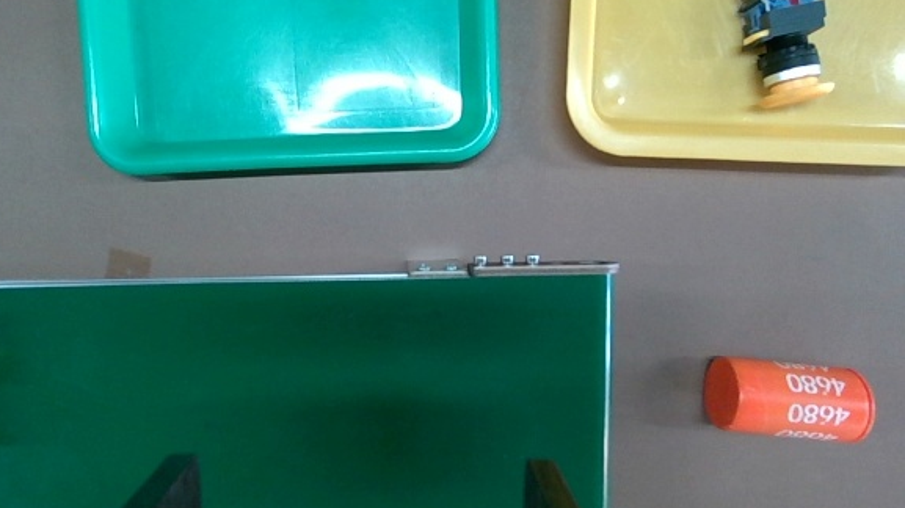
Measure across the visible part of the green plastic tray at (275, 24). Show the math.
Real span ≈ 25.1 cm
Edge pixels: (81, 27), (495, 17)
Apparent span = √((495 - 81)² + (27 - 17)²) = 414 px
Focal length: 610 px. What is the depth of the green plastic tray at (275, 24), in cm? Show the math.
Depth = focal length × real span / apparent span = 610 × 25.1 / 414 = 37.0 cm
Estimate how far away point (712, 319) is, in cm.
39.7
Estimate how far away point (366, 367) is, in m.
0.336
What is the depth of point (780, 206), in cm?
38.7
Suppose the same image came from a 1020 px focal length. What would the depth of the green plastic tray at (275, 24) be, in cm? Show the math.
Depth = focal length × real span / apparent span = 1020 × 25.1 / 414 = 61.8 cm
